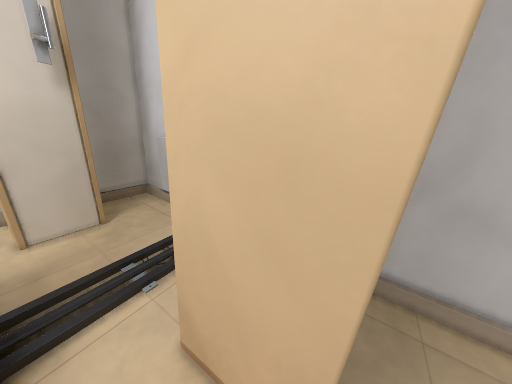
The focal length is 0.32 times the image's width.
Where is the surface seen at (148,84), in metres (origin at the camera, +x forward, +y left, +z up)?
(1.570, 0.914, 0.914)

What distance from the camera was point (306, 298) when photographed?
0.309 metres

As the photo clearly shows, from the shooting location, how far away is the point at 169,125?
39.1 centimetres

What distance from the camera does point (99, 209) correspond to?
50.13 inches

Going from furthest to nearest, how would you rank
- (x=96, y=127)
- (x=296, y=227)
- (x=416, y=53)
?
(x=96, y=127) → (x=296, y=227) → (x=416, y=53)

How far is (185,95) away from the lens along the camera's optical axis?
0.346m

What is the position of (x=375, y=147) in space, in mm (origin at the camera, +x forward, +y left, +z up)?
(209, -135, 50)

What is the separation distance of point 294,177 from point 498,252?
996mm

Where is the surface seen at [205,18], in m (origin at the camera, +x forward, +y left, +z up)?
(0.285, 0.078, 0.268)

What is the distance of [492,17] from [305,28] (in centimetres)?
85.9

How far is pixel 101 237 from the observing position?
46.41 inches

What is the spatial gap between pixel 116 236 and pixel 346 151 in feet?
4.762

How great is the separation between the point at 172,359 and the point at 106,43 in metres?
2.074

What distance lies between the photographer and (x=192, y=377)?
0.572 m

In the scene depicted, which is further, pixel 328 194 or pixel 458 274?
pixel 458 274

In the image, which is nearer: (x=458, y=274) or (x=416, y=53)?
(x=416, y=53)

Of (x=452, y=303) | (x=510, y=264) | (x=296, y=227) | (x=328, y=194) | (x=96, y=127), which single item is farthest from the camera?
(x=96, y=127)

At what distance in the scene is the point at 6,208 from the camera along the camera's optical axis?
93.4 centimetres

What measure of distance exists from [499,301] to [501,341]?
0.496ft

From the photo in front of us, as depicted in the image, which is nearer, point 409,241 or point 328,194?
point 328,194

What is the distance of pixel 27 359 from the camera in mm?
561

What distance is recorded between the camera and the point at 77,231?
1213 millimetres

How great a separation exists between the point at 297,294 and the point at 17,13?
1.594 meters
